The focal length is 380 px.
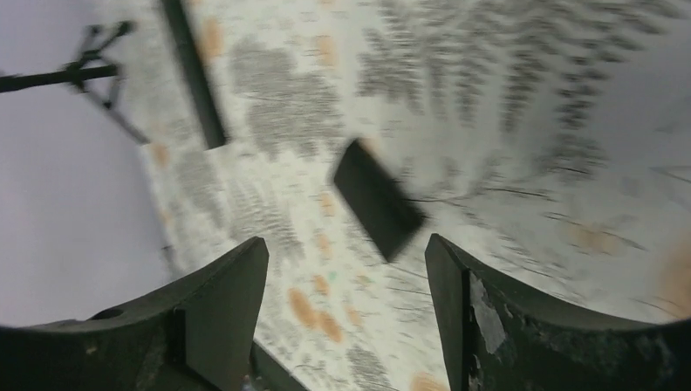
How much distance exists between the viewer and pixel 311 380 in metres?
0.381

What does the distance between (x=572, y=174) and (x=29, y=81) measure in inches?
23.21

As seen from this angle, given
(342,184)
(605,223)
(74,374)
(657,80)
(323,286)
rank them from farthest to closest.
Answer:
(323,286) > (342,184) > (605,223) > (657,80) > (74,374)

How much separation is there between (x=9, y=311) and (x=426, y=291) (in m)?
0.789

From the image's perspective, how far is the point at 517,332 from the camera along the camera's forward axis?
0.068m

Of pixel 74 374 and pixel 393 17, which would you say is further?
pixel 393 17

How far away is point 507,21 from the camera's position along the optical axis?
127mm

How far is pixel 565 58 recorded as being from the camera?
117 mm

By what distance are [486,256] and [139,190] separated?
0.754 metres

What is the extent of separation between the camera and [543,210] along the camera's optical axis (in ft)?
0.456

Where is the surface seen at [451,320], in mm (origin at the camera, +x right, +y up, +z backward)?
(32, -38, -113)

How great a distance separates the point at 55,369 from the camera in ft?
0.155

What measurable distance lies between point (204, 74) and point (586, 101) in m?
0.295

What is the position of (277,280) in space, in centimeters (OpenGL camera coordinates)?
(-6.6, -8.1, -36.1)

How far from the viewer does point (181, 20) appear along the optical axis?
313 millimetres

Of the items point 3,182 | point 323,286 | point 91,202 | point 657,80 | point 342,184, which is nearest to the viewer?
point 657,80

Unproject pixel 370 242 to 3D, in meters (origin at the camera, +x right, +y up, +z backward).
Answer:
(0.015, -0.028, -0.228)

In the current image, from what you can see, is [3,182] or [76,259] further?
[76,259]

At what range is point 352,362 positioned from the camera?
0.300 metres

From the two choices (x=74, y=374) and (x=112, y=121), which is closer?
(x=74, y=374)

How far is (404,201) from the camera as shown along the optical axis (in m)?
0.193

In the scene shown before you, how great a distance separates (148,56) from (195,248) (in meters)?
0.277
